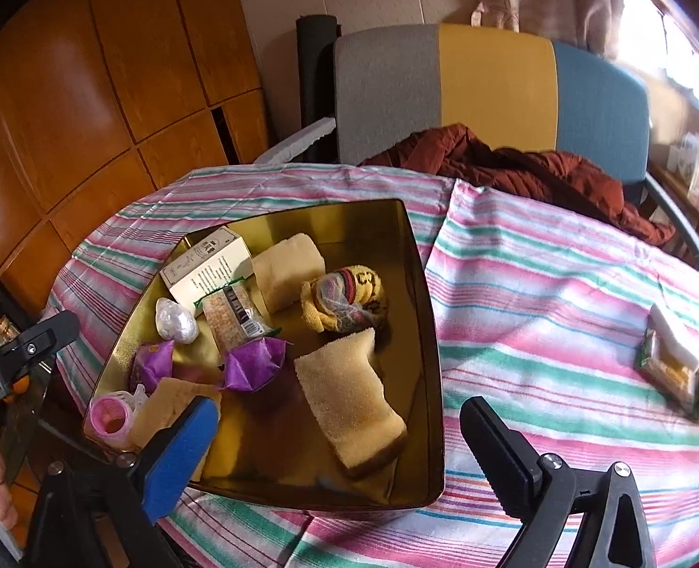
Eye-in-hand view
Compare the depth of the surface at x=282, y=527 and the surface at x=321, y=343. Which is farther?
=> surface at x=321, y=343
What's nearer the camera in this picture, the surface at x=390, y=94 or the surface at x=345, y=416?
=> surface at x=345, y=416
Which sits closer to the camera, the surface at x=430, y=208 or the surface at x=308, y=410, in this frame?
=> surface at x=308, y=410
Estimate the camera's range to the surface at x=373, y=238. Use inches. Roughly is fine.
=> 13
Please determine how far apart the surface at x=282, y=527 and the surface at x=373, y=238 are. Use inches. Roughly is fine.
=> 11
